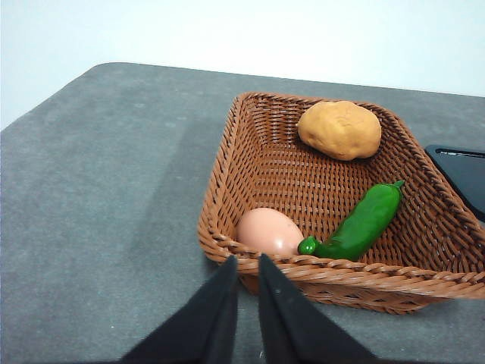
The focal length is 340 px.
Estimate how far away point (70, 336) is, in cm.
21.5
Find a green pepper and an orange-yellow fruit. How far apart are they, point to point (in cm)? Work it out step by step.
Green pepper: at (361, 224), depth ≈ 27.4 cm
Orange-yellow fruit: at (339, 130), depth ≈ 37.4 cm
Offset across the image ≈ 9.1 cm
Depth offset = 37.4 - 27.4 = 10.0 cm
Distance = √(offset across the image² + depth offset²) = √(9.1² + 10.0²) = 13.5 cm
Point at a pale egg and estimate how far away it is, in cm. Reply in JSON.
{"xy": [268, 232], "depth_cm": 24.2}
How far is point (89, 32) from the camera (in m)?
0.651
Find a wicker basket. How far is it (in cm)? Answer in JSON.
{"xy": [226, 162], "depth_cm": 28.9}
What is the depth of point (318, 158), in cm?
41.4
